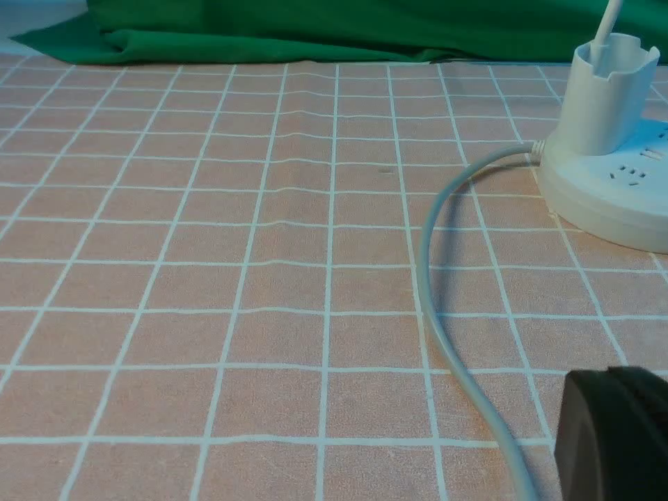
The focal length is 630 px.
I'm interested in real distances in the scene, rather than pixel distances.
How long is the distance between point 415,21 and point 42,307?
0.438m

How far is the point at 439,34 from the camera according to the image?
24.22 inches

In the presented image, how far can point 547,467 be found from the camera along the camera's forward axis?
25.4cm

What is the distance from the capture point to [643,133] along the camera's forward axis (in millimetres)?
418

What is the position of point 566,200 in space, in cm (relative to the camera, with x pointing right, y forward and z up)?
(14.7, 39.1, 3.2)

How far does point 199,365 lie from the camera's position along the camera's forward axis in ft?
0.982

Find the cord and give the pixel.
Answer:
[426,291]

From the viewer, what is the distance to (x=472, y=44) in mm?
617

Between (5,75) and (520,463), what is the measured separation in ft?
1.785

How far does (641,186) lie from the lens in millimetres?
369

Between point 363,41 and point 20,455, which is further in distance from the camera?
point 363,41

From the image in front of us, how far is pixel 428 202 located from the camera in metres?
0.418

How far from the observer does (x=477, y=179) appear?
1.444 ft

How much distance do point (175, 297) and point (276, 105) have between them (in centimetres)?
24.9

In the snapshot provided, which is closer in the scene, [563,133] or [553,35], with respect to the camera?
[563,133]

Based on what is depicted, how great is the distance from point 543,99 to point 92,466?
464 millimetres

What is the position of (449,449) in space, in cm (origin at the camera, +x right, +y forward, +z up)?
(4.9, 26.1, -8.4)

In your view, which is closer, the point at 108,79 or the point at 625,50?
the point at 625,50
